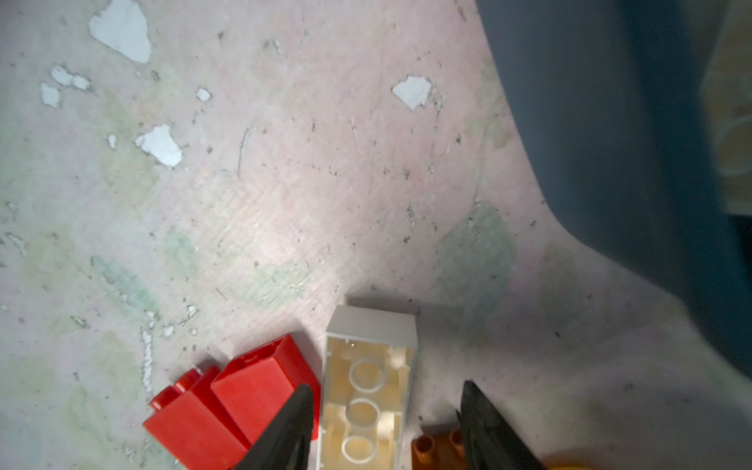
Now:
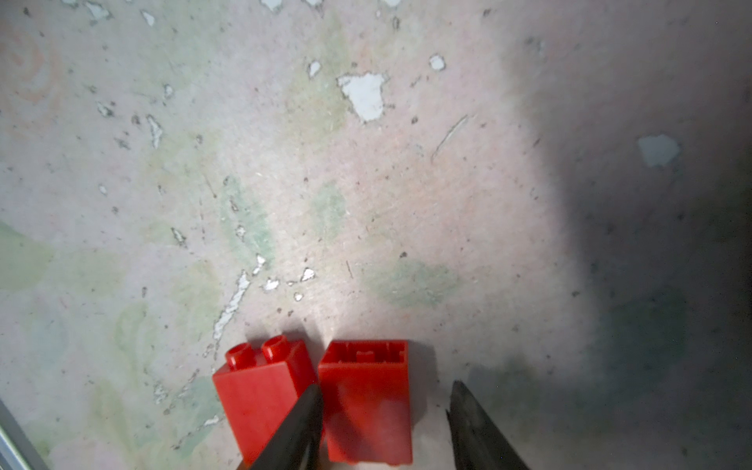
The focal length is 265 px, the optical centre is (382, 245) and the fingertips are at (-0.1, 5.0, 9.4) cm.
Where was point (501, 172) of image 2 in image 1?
[298, 164]
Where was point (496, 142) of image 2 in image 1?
[281, 140]
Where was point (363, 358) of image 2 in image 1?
[251, 362]
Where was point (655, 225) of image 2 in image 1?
[441, 155]
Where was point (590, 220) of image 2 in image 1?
[387, 174]
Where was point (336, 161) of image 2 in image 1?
[166, 209]
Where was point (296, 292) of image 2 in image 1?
[190, 328]
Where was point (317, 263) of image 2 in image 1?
[194, 298]
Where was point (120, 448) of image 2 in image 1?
out of view
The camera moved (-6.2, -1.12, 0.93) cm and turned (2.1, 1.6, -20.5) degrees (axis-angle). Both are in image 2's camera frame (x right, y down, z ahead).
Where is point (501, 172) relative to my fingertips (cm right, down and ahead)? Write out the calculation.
Same point in image 1: (298, 164)
Lens distortion: small
Without the rotation = (298, 164) rotated by (-2.1, -1.6, 20.5) degrees = (323, 148)
Disparity in x = 323 - 501 = -178 px
Pixels from centre = 323 - 382 = -59 px
Depth = (focal length * move right - pixels from centre * move ahead) / disparity = (265 * (-6.2) - (-59) * 0.93) / (-178) = (-1643 - (-54.87)) / (-178) = -1588.13 / (-178) = 8.9 cm
Right of the camera ~ 4.0 cm
Down from the camera ~ -2.3 cm
From the fingertips = (right, down, depth) - fingertips = (4.0, -2.3, 8.9) - (-0.1, 5.0, 9.4) = (4.1, -7.3, -0.5) cm
If I closed now, would that point be between the fingertips? no
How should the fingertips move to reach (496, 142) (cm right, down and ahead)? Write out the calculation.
Same point in image 1: (281, 140)
Lens distortion: small
Without the rotation = (281, 140) rotated by (-2.1, -1.6, 20.5) degrees = (316, 120)
Disparity in x = 316 - 496 = -180 px
Pixels from centre = 316 - 382 = -66 px
Depth = (focal length * move right - pixels from centre * move ahead) / disparity = (265 * (-6.2) - (-66) * 0.93) / (-180) = (-1643 - (-61.38)) / (-180) = -1581.62 / (-180) = 8.8 cm
Right of the camera ~ 3.8 cm
Down from the camera ~ -3.2 cm
From the fingertips = (right, down, depth) - fingertips = (3.8, -3.2, 8.8) - (-0.1, 5.0, 9.4) = (3.9, -8.2, -0.6) cm
If I closed now, would that point be between the fingertips? no
